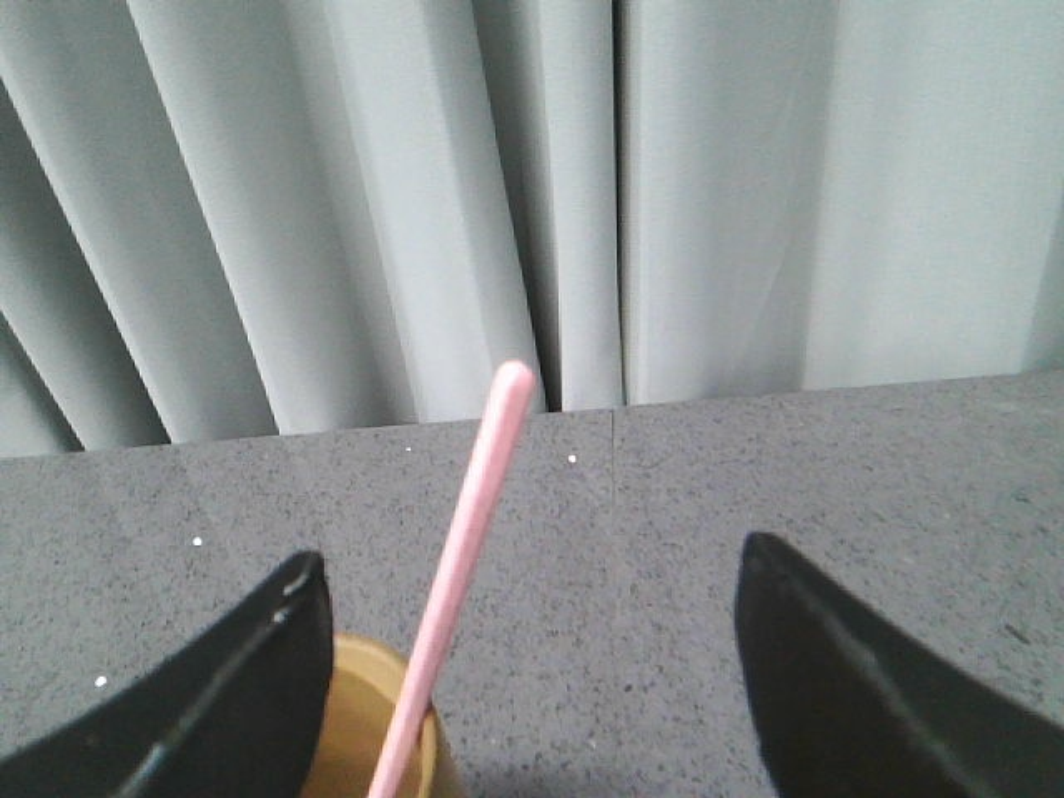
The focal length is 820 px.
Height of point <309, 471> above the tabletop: 0 centimetres
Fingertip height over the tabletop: 21 centimetres
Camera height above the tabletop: 30 centimetres
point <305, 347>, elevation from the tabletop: 6 centimetres
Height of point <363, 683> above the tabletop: 12 centimetres
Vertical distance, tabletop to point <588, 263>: 10 centimetres
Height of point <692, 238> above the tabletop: 11 centimetres
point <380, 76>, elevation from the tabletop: 22 centimetres
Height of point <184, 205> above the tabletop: 15 centimetres
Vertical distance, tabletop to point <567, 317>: 6 centimetres
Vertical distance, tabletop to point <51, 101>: 23 centimetres
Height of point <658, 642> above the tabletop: 0 centimetres
